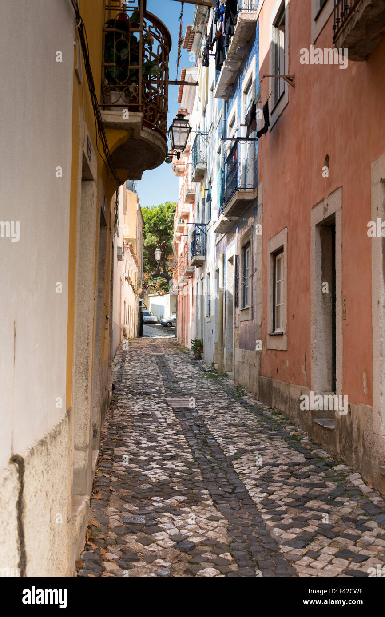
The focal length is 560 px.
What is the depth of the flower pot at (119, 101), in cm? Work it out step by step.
Opposite edges: (105, 100), (130, 100)
Real span ≈ 25.9 cm
Apparent span = 130 − 105 = 25 px
Distance from the camera = focal length × real span ÷ apparent span = 560 × 25.9 ÷ 25 = 580.2 cm
